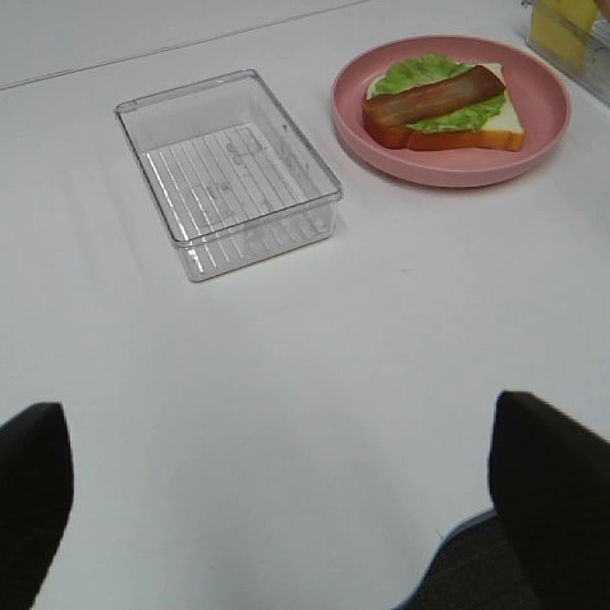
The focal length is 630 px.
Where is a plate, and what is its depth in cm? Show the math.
Pixel: (539, 95)
Opposite edges: (333, 111), (569, 111)
Size in pixels = 569 - 333 = 236 px
True size ≈ 20.4 cm
Depth = focal length × true size / size in pixels = 630 × 20.4 / 236 = 54.5 cm
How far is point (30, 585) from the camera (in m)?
0.10
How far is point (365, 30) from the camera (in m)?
0.71
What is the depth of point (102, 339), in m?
0.45
